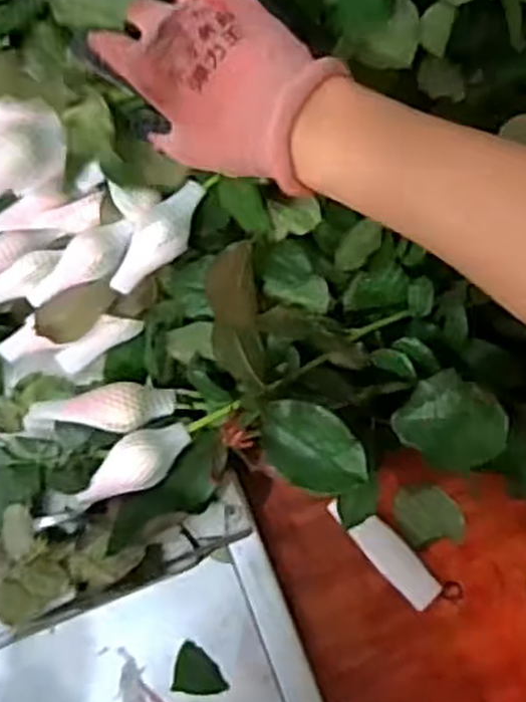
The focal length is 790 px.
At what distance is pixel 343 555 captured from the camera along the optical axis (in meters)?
0.543

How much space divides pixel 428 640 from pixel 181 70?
393 millimetres

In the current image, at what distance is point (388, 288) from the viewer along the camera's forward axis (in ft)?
1.811

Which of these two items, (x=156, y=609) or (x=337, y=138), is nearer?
(x=337, y=138)

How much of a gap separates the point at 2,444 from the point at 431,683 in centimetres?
32.9

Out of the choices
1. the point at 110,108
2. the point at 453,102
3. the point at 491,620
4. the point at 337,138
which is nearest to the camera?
the point at 337,138

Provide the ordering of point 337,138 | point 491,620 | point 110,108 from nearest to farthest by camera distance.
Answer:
point 337,138, point 110,108, point 491,620

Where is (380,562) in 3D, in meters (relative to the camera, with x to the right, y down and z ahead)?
(0.080, 0.142, 0.540)

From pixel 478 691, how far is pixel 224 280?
312mm

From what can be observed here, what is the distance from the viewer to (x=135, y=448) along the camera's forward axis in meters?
0.513

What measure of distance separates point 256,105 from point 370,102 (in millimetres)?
52

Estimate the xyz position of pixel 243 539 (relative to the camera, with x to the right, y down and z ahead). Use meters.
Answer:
(-0.013, 0.124, 0.531)

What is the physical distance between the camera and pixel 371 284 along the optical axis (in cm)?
55.6

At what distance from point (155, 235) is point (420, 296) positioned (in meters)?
0.183

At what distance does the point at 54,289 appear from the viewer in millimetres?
521

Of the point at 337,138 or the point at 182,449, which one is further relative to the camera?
the point at 182,449

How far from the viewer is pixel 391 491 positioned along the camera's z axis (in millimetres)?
552

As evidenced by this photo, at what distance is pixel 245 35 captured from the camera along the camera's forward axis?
0.370 metres

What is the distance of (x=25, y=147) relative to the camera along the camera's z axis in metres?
0.421

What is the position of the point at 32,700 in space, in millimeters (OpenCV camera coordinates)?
(-147, 222, 521)

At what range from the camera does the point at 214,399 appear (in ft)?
1.748

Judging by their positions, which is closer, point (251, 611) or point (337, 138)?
point (337, 138)

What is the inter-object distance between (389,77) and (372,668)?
0.379 m
